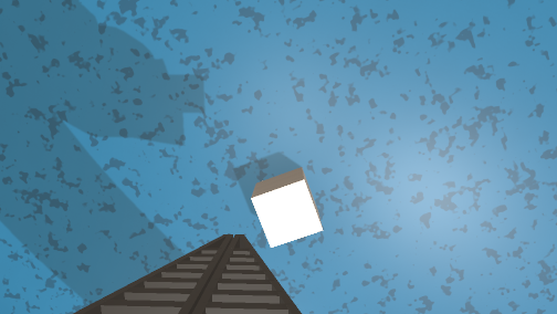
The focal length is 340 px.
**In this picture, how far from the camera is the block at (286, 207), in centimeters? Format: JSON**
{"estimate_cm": 17.5}

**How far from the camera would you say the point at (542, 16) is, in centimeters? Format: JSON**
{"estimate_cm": 18.1}

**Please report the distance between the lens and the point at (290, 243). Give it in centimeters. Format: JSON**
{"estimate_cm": 21.1}

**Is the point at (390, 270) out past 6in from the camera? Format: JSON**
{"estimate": true}

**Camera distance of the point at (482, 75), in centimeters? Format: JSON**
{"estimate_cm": 18.8}

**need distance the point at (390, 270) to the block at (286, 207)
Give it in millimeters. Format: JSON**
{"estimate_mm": 89}

